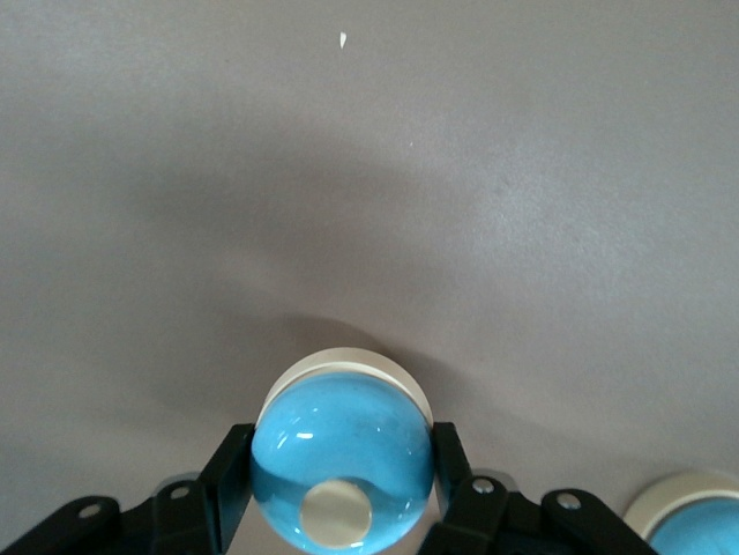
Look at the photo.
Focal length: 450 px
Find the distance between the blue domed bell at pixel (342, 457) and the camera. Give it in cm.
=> I'd estimate 11.8 cm.
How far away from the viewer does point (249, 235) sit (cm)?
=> I'd estimate 17.7 cm.
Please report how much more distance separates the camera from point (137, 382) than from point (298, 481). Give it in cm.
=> About 7.0 cm.
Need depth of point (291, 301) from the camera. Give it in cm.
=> Around 18.1 cm.
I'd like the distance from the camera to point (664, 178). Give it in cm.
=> 16.9 cm from the camera.
